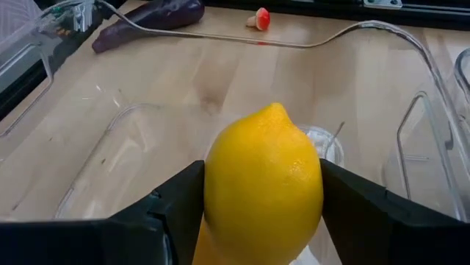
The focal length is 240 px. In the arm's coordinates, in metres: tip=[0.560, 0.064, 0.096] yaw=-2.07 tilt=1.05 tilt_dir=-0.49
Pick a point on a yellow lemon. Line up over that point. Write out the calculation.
Yellow lemon: at (265, 183)
Spot straight below the gripper: (256, 173)
Gap right in the image ≈ 0.002 m
Gap up in the image ≈ -0.017 m
Image right, in the arm's axes = (cos(yaw), sin(yaw)) = (cos(-2.07), sin(-2.07)) = (-0.479, -0.878)
Image up, in the arm's axes = (-sin(yaw), cos(yaw)) = (0.878, -0.479)
Move = gap right * image right + gap up * image up = 0.002 * (-0.479, -0.878) + (-0.017) * (0.878, -0.479) = (-0.016, 0.006) m
Goal = tip + move = (0.560, 0.064) + (-0.016, 0.006) = (0.544, 0.070) m
Length of the move = sqrt((-0.016)^2 + 0.006^2) = 0.017 m
Lined up before moving (within 0.02 m)? 0.017 < 0.02, so yes
